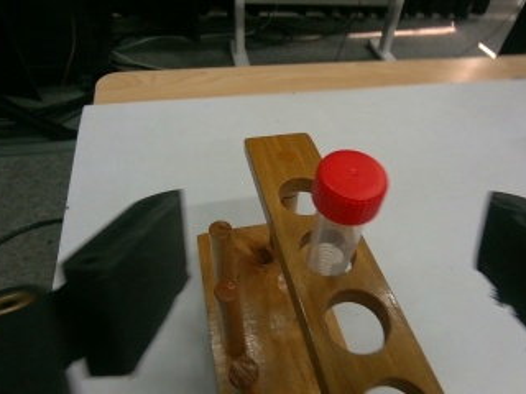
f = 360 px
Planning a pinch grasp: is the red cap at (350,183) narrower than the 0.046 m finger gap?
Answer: Yes.
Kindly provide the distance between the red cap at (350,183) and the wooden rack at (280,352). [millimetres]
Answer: I get 118 mm.
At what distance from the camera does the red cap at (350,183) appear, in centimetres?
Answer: The depth is 9.7 cm.
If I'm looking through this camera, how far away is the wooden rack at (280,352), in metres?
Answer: Looks like 0.179 m.
